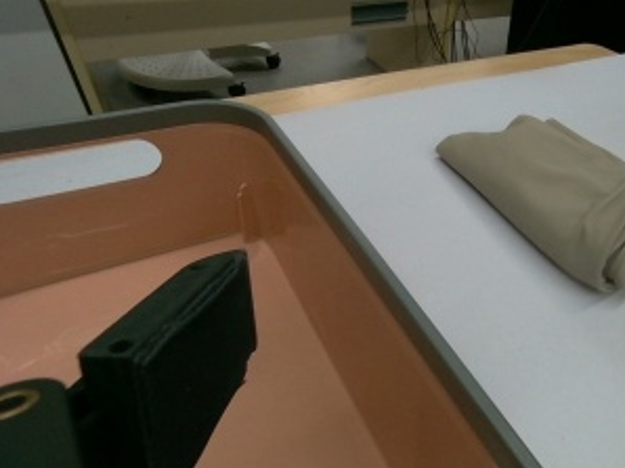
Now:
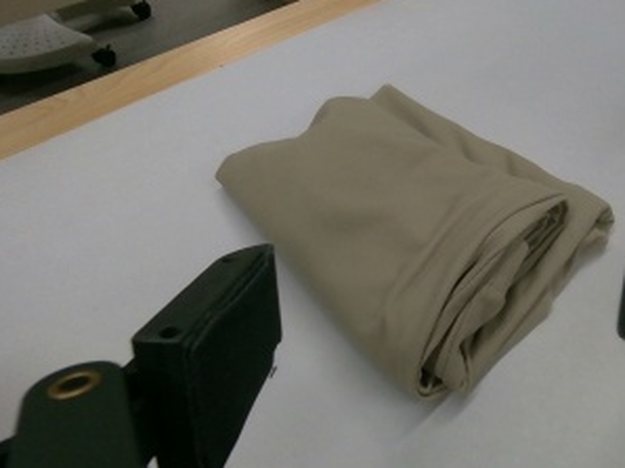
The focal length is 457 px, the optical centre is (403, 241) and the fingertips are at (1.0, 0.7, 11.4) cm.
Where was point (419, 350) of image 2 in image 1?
[610, 246]
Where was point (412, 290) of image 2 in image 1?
[603, 215]
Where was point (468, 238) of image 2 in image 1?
out of view
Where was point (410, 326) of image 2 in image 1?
[603, 232]
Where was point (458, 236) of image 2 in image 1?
out of view
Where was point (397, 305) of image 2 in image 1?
[593, 221]
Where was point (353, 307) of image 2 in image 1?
[557, 221]
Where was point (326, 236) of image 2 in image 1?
[533, 183]
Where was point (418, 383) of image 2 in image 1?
[601, 272]
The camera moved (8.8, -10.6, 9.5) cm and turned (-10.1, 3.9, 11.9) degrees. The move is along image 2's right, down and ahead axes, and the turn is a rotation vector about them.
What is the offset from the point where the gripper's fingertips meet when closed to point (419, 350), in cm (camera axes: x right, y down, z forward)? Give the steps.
In image 1: (610, 246)
Lens distortion: small
Corrected for the turn = (610, 246) rotated by (10.1, -3.9, -11.9) degrees = (566, 127)
Disparity in y = 127 − 350 = -223 px
Pixels from centre = 127 − 241 = -114 px
Depth = (focal length × move down − pixels from centre × move ahead) ÷ disparity = (457 × (-10.6) − (-114) × 9.5) ÷ (-223) = (-4844.2 − (-1083)) ÷ (-223) = -3761.2 ÷ (-223) = 16.9 cm
Right of the camera = (x − centre x) × depth ÷ focal length = (419 − 403) × 16.9 ÷ 457 = 0.6 cm
Down from the camera = (y − centre y) × depth ÷ focal length = (350 − 241) × 16.9 ÷ 457 = 4.0 cm
From the fingertips = (right, down, depth) − fingertips = (0.6, 4.0, 16.9) − (1.0, 0.7, 11.4) = (-0.4, 3.3, 5.5) cm
Would closing now pinch that exact spot? no
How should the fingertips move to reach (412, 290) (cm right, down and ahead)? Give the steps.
In image 1: (603, 215)
Lens distortion: small
Corrected for the turn = (603, 215) rotated by (10.1, -3.9, -11.9) degrees = (555, 97)
Disparity in y = 97 − 290 = -193 px
Pixels from centre = 97 − 241 = -144 px
Depth = (focal length × move down − pixels from centre × move ahead) ÷ disparity = (457 × (-10.6) − (-144) × 9.5) ÷ (-193) = (-4844.2 − (-1368)) ÷ (-193) = -3476.2 ÷ (-193) = 18.0 cm
Right of the camera = (x − centre x) × depth ÷ focal length = (412 − 403) × 18.0 ÷ 457 = 0.4 cm
Down from the camera = (y − centre y) × depth ÷ focal length = (290 − 241) × 18.0 ÷ 457 = 1.9 cm
From the fingertips = (right, down, depth) − fingertips = (0.4, 1.9, 18.0) − (1.0, 0.7, 11.4) = (-0.6, 1.2, 6.6) cm
Would closing now pinch that exact spot? no
